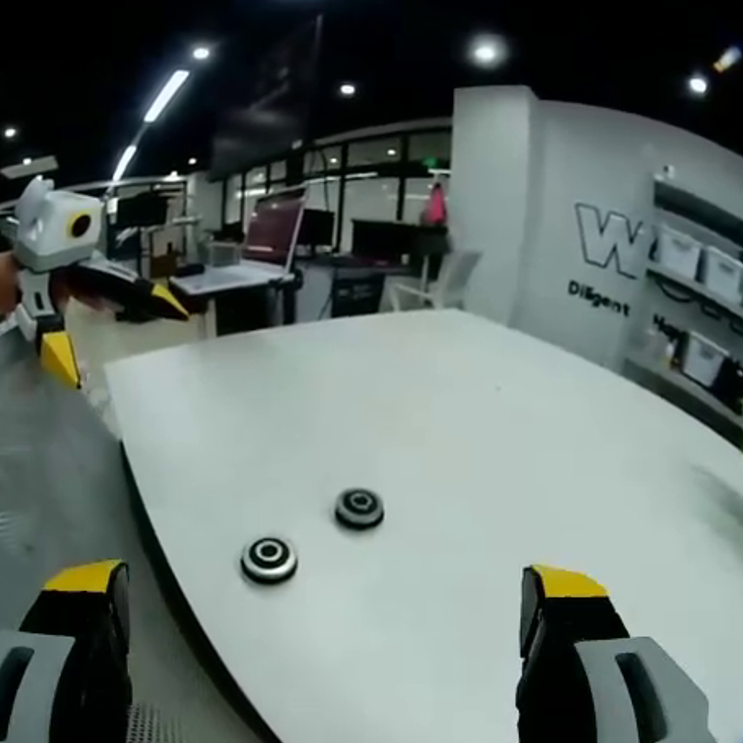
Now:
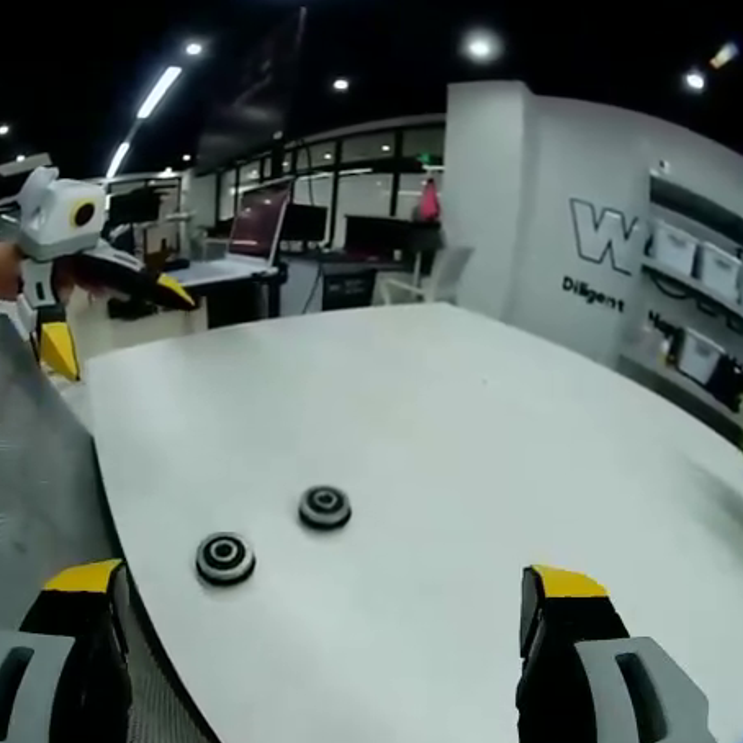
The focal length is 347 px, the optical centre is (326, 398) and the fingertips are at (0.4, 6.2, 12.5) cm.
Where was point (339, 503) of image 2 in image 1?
[373, 504]
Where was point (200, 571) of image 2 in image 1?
[246, 571]
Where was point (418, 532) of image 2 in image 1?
[443, 532]
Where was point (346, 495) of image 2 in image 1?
[379, 496]
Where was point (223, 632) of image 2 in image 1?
[270, 630]
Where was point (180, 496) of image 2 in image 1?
[215, 498]
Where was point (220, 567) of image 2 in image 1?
[265, 566]
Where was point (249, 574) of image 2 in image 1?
[292, 574]
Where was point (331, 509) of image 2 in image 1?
[366, 510]
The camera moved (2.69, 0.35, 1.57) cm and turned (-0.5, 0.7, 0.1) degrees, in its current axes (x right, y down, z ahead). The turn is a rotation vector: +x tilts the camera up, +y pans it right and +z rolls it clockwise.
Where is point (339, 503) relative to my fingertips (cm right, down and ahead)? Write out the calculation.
Same point in image 1: (373, 504)
Lens distortion: small
With the camera's turn undone = (373, 504) rotated by (0.5, -0.7, -0.1) degrees = (369, 500)
Parallax in x = 369 - 339 = 30 px
Pixels from centre = 369 - 326 = 43 px
Depth = (focal length · move right - pixels from centre · move ahead) / parallax = (347 · 2.69 - 43 · 1.57) / 30 = (933.43 - 67.51) / 30 = 865.92 / 30 = 28.9 cm
Right of the camera ≈ 1.1 cm
Down from the camera ≈ 9.0 cm
Offset = (right, down, depth) - fingertips = (1.1, 9.0, 28.9) - (0.4, 6.2, 12.5) = (0.7, 2.8, 16.4) cm
Between the fingers? no
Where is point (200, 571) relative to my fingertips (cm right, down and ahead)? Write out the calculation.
Same point in image 1: (246, 571)
Lens distortion: too large to triangulate
Depth by eye ≈ 21.6 cm
Right of the camera ≈ -9.1 cm
Down from the camera ≈ 12.5 cm
Offset = (right, down, depth) - fingertips = (-9.1, 12.5, 21.6) - (0.4, 6.2, 12.5) = (-9.5, 6.3, 9.1) cm
Between the fingers? no
